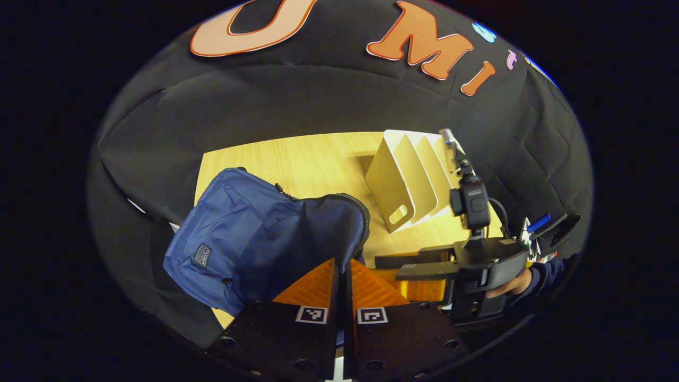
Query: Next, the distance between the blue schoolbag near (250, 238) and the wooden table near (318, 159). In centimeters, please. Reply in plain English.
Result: approx 37.0 cm
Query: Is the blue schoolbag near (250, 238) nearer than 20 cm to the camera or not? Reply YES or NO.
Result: NO
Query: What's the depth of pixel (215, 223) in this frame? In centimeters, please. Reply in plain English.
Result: About 27.0 cm.
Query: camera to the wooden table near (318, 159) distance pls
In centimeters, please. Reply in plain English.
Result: Roughly 55.7 cm.
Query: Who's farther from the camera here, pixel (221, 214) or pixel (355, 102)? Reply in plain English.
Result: That's pixel (355, 102).
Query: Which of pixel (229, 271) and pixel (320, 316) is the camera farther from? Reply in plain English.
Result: Pixel (229, 271) is farther.
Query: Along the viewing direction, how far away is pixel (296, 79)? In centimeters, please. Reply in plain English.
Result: About 34.5 cm from the camera.
